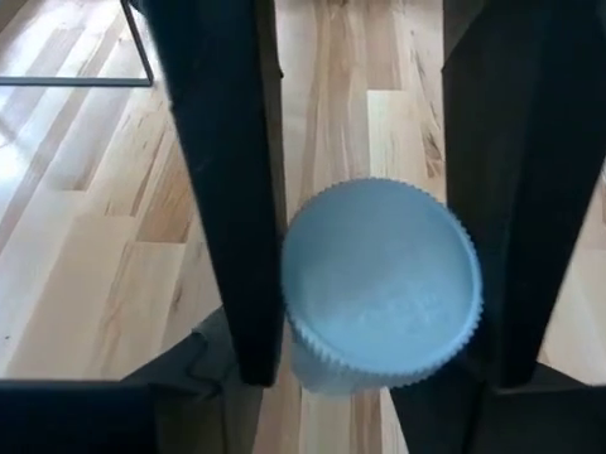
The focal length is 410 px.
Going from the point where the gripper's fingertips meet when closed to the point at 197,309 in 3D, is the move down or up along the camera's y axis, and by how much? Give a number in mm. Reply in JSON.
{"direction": "down", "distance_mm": 33}

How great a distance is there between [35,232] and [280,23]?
0.321m

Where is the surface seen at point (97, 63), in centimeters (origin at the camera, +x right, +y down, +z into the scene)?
(-21.0, -16.7, 41.1)

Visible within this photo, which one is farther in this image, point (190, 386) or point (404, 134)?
point (404, 134)

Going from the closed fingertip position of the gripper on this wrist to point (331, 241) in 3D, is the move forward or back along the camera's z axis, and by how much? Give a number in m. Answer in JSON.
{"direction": "back", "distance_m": 0.049}

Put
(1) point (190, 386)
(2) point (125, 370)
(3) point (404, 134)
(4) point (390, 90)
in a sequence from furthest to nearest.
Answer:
(4) point (390, 90)
(3) point (404, 134)
(2) point (125, 370)
(1) point (190, 386)

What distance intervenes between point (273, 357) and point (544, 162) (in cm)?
4.8

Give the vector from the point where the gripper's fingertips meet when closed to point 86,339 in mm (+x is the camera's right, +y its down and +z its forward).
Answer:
(-141, 50, 138)

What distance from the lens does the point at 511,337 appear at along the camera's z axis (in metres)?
0.061

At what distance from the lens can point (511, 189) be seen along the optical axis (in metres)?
0.057

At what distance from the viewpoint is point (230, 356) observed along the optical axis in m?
0.065

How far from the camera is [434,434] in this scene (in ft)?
0.242

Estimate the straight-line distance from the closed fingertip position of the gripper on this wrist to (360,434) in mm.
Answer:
143

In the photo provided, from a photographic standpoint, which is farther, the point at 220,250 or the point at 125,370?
the point at 125,370

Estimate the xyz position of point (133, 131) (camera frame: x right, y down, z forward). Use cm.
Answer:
(-14.8, -8.3, 35.3)

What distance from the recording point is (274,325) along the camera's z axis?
0.062 metres

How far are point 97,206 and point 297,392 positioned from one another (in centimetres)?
20.3

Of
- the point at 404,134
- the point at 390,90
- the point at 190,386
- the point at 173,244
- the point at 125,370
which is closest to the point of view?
the point at 190,386

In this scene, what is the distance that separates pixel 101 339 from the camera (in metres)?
0.248

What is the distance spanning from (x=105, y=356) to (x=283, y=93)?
263 mm

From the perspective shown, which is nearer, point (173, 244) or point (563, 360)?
point (563, 360)

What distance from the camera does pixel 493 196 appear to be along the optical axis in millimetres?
62

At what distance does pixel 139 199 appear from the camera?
0.309m

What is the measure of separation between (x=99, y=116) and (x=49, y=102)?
0.188 ft

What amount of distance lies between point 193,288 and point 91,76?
0.883 ft

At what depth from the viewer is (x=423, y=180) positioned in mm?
315

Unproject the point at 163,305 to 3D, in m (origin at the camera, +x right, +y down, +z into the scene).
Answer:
(-0.090, 0.051, 0.260)
